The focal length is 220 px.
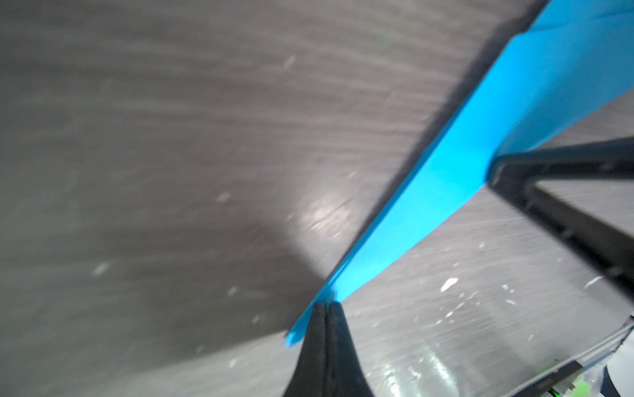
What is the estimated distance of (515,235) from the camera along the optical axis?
0.444 ft

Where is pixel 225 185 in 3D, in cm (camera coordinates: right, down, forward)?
(-2.9, -0.1, 6.4)

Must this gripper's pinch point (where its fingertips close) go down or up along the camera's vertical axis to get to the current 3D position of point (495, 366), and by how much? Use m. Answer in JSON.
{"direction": "down", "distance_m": 0.109}

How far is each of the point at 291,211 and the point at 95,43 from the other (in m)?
0.058

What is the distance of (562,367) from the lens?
0.315 metres

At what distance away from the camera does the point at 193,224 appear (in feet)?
0.212

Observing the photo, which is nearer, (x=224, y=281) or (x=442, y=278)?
(x=224, y=281)

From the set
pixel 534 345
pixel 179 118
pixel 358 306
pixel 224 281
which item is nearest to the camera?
pixel 179 118

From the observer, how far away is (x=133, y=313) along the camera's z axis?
0.223ft

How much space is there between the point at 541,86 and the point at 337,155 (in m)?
0.094

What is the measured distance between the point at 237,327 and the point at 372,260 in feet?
0.193

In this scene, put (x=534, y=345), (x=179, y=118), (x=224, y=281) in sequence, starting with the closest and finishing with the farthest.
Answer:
(x=179, y=118), (x=224, y=281), (x=534, y=345)

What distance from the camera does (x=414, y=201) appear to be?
0.092 m

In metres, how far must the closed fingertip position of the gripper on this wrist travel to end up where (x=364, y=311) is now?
0.026

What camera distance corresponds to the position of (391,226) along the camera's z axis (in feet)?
0.303

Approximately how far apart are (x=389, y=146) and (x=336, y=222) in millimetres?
32

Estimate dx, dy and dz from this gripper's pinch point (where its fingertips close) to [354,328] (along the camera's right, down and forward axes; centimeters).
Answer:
(1.6, 1.3, 1.7)

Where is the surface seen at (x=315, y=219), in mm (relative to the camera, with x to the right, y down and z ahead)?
(-3, 10, 79)

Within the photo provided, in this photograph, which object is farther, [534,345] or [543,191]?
[534,345]

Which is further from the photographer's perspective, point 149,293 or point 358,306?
point 358,306

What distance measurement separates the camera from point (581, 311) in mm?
258

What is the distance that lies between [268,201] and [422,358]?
6.08 inches

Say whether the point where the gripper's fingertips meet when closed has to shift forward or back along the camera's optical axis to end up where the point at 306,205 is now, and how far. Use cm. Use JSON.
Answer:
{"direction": "back", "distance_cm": 1.8}

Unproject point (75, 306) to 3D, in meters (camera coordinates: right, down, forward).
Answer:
(-0.069, 0.030, 0.061)

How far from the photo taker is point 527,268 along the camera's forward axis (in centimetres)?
15.8

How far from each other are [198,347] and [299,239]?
0.053 meters

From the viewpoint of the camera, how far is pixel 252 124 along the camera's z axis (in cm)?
6.0
